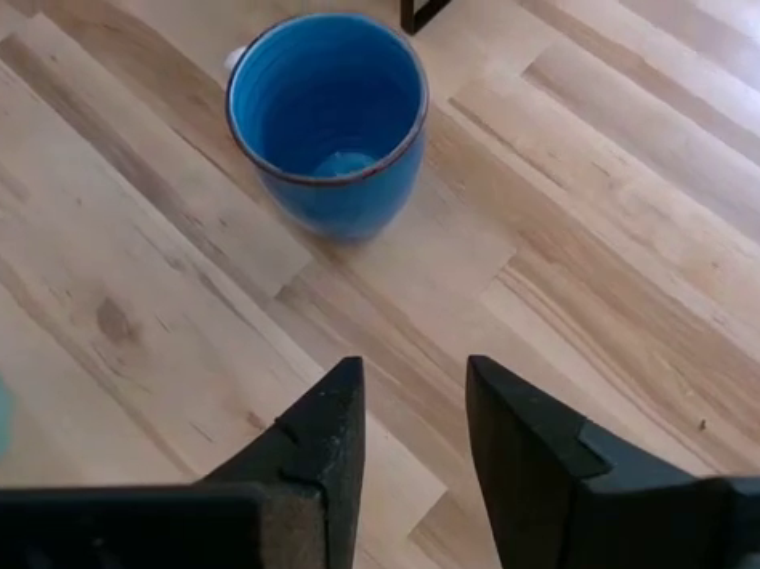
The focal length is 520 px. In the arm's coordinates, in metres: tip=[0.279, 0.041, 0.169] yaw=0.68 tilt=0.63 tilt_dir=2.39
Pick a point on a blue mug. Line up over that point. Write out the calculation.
Blue mug: at (327, 80)
Going straight down, the gripper lands at: (426, 413)
Offset right in the picture ≈ -0.045 m
Offset up in the picture ≈ 0.160 m
Picture right, in the arm's axes = (cos(yaw), sin(yaw)) = (cos(0.68), sin(0.68)) = (0.778, 0.629)
Picture up, in the arm's axes = (-sin(yaw), cos(yaw)) = (-0.629, 0.778)
Move = offset right × picture right + offset up × picture up = -0.045 × (0.778, 0.629) + 0.160 × (-0.629, 0.778) = (-0.136, 0.096) m
Goal = tip + move = (0.279, 0.041) + (-0.136, 0.096) = (0.143, 0.137) m
Length of the move = √((-0.136)² + 0.096²) = 0.166 m
Already lined up (within 0.02 m)? 0.166 ≥ 0.02, so no
